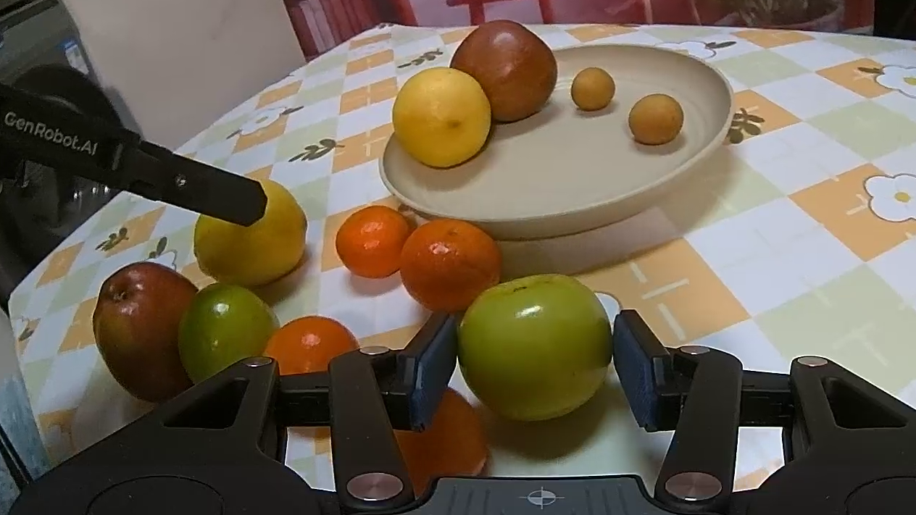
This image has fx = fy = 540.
The real width of the lemon seen at 441,115 is roughly six centimetres.
